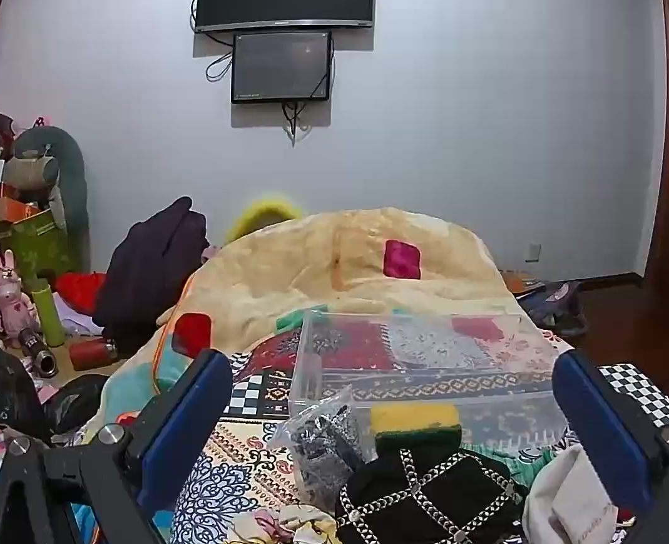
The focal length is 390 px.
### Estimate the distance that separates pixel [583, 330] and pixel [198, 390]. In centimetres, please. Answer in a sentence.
The actual distance between pixel [583, 330] and pixel [198, 390] is close to 175.4 centimetres.

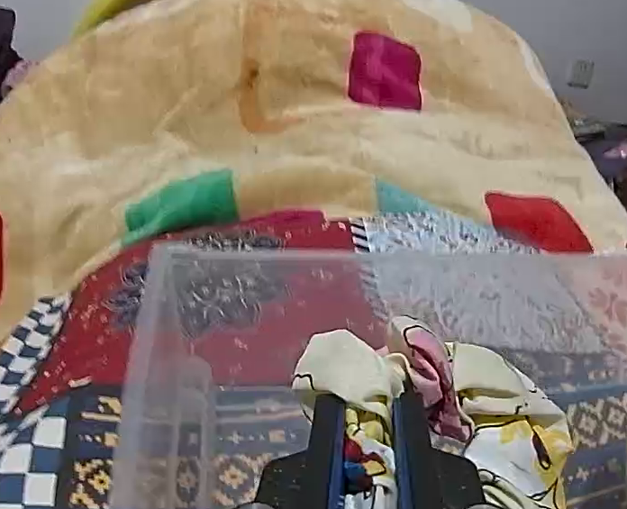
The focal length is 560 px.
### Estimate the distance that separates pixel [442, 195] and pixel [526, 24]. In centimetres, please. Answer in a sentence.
The actual distance between pixel [442, 195] and pixel [526, 24] is close to 121.5 centimetres.

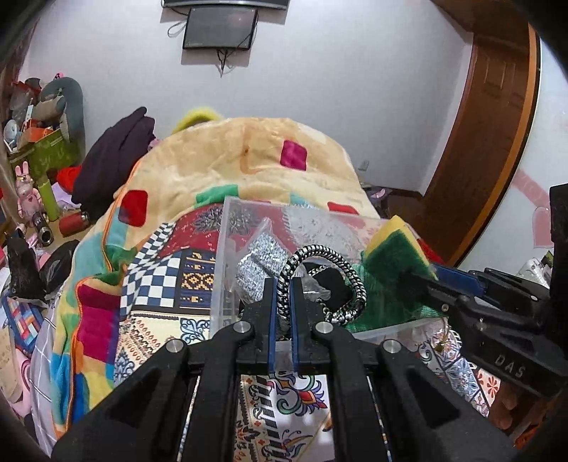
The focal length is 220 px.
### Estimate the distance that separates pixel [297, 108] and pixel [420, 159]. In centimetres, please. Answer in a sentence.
The actual distance between pixel [297, 108] and pixel [420, 159] is close to 130.8 centimetres.

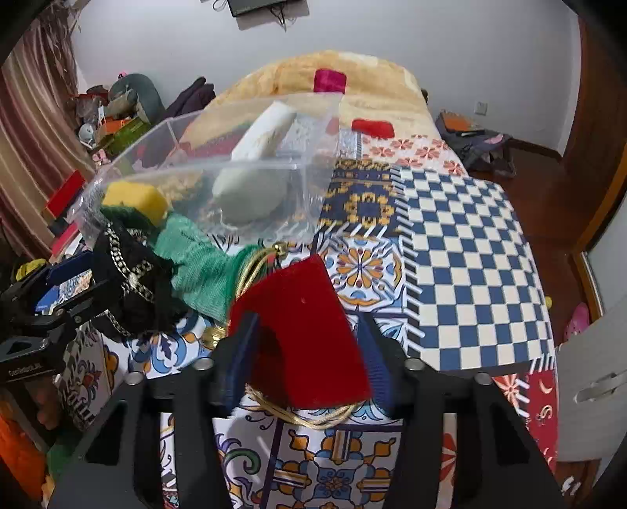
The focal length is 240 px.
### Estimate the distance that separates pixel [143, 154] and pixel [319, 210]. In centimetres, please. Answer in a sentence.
The actual distance between pixel [143, 154] and pixel [319, 210] is close to 24.9 centimetres.

